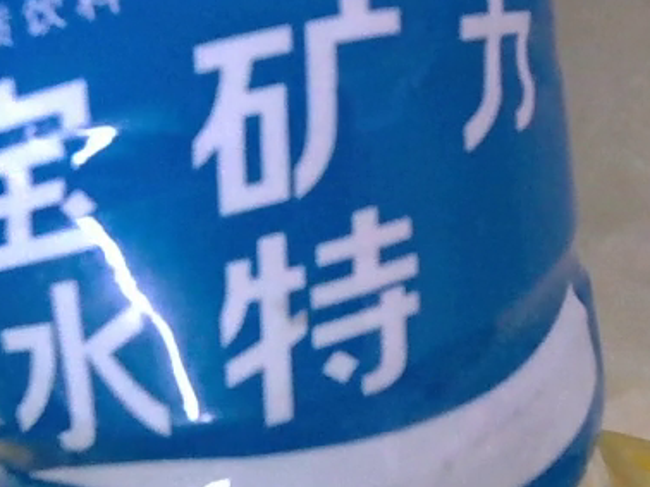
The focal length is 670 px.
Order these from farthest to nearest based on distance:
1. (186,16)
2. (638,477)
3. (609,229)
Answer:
(609,229) → (638,477) → (186,16)

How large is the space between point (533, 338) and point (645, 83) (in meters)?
0.06

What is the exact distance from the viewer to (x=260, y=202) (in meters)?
0.05

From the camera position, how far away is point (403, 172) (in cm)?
5.1

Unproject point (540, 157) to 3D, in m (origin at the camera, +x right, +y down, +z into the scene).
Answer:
(0.020, -0.008, 0.060)

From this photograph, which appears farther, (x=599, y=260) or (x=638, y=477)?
(x=599, y=260)

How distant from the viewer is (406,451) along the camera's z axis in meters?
0.05

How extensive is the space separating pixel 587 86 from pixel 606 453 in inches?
2.07

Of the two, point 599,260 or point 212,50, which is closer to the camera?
point 212,50

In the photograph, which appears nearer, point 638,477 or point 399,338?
point 399,338

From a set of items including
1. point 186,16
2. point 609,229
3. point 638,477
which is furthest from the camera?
point 609,229

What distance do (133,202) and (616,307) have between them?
8.6cm

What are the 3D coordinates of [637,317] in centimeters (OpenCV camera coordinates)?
(5.1, 1.2, 10.7)

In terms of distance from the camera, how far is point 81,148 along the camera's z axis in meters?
0.05

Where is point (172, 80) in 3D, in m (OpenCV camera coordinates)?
(-0.011, -0.011, 0.047)

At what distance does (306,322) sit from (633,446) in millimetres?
53

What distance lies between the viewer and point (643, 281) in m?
0.11

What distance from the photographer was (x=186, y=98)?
4.7 centimetres

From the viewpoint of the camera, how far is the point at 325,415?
0.167ft

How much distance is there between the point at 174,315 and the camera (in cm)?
4.9

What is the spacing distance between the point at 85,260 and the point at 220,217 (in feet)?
0.03

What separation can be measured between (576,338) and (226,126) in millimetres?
39

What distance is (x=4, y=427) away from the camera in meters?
0.05
